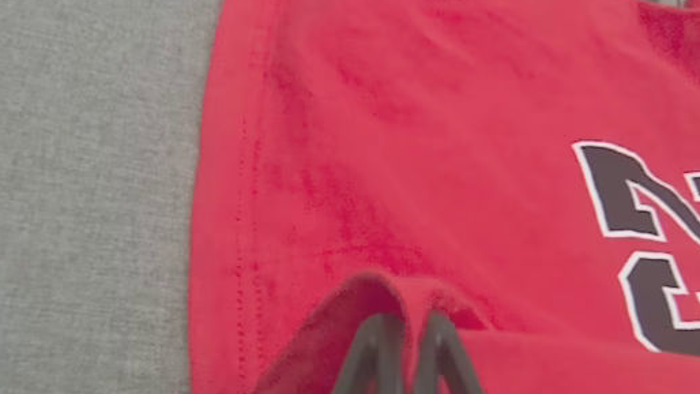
Which of point (x=670, y=145) and point (x=294, y=86) is at the greater distance from the camera?
Point (x=670, y=145).
Camera-to-point (x=475, y=113) range? (Unit: inches) Round it.
10 inches.
I need to know which of point (x=326, y=7) and point (x=57, y=90) is farther from the camera.
Point (x=326, y=7).
Need depth of point (x=356, y=85) from the camera. (Unit: inches) Round it.
9 inches.
Find the distance between point (x=195, y=47) and the camera. (Unit: inches) Round it.
9 inches.
Next, the distance between point (x=57, y=90) and point (x=356, y=85). (Unit: inches) Round it.
3 inches.
